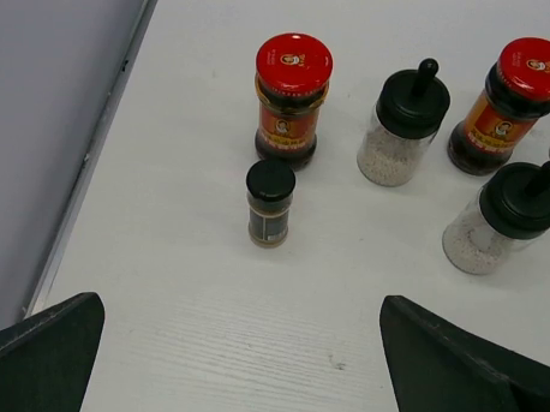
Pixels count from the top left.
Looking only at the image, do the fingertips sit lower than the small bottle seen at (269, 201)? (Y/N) Y
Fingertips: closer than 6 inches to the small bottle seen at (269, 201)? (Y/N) N
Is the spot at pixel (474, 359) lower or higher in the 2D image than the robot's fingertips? lower
